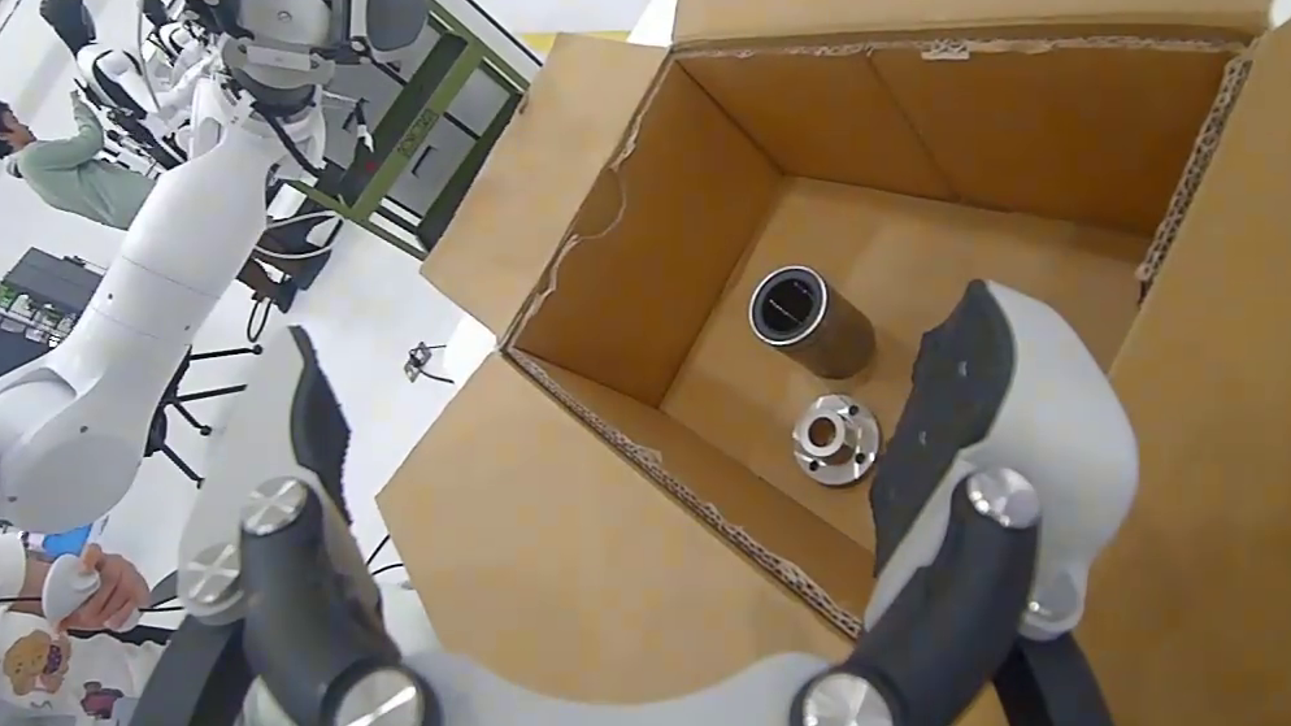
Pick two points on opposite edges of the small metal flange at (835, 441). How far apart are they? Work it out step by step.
True size ≈ 5.5 cm
Endpoints: (811, 478), (860, 404)
Size in the image = √((860 − 811)² + (478 − 404)²) = 89 px
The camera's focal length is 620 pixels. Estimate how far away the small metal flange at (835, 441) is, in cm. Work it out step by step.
Distance = focal length × true size ÷ size in the image = 620 × 5.5 ÷ 89 = 38.3 cm
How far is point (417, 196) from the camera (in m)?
2.162
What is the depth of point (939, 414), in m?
0.088
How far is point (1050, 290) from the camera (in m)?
0.337
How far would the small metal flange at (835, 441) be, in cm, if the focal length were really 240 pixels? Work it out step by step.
Distance = focal length × true size ÷ size in the image = 240 × 5.5 ÷ 89 = 14.8 cm
